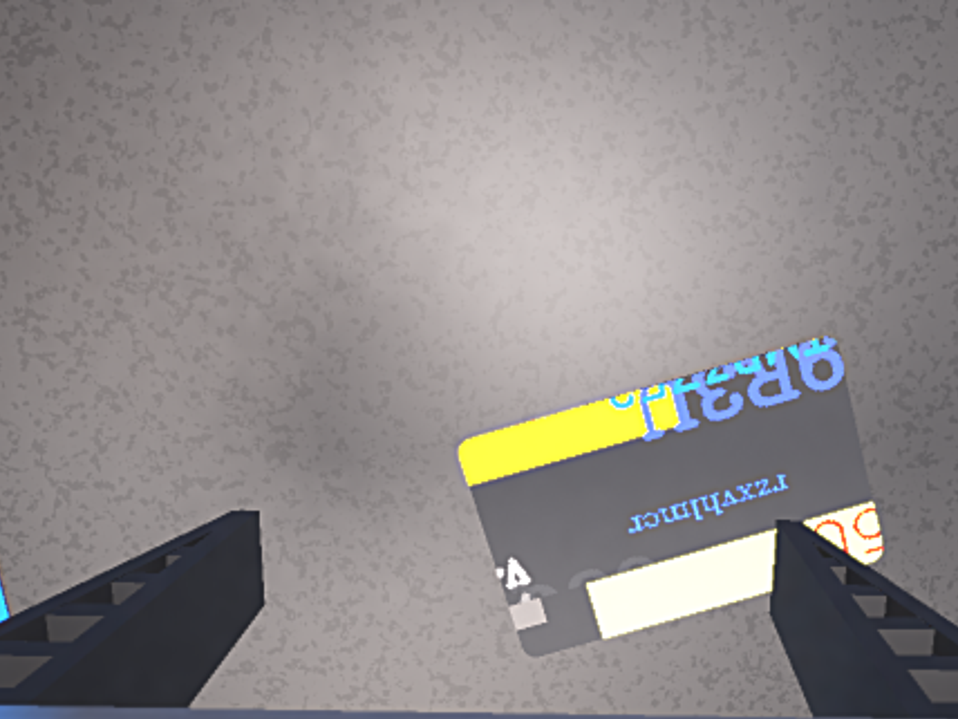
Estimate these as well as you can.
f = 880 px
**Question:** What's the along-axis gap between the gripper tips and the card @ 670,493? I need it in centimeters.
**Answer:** 4.7 cm

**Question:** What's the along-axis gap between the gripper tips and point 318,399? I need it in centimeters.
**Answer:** 4.4 cm

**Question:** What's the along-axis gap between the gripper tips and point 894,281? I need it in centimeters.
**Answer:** 5.0 cm

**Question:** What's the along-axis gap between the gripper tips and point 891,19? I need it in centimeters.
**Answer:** 5.0 cm

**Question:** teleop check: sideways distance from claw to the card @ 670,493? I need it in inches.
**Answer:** 1.2 in right

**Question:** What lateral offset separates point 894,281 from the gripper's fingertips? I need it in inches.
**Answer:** 3.1 in right

